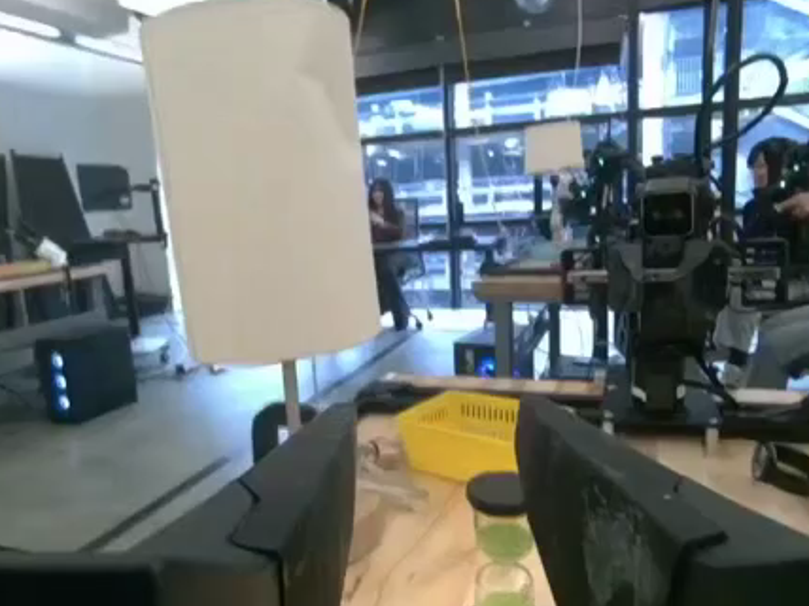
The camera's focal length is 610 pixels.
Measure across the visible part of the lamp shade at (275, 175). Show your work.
Actual size: about 14.4 cm
Edges: (164, 190), (361, 165)
Apparent size = sqrt((361 - 164)^2 + (190 - 165)^2) = 199 px
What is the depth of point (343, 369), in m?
4.184
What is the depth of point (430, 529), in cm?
52.6
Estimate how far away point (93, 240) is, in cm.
411.3
